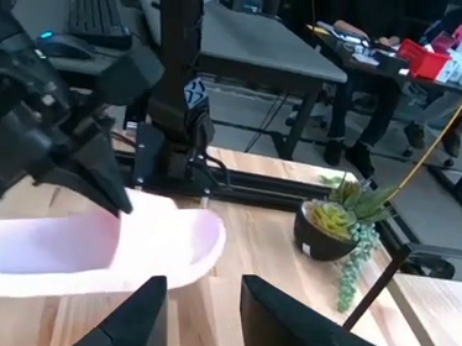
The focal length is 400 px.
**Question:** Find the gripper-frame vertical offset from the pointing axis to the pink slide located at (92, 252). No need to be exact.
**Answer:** The TCP, moving up or down in the tool frame to center on the pink slide located at (92, 252), needs to go 8 centimetres down.

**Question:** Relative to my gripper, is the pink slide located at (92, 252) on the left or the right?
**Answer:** Relative to the gripper, the pink slide located at (92, 252) is on the left.

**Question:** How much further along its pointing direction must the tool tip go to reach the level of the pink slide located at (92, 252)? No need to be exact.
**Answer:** The along-axis distance from the fingertips to the pink slide located at (92, 252) works out to 20 centimetres.

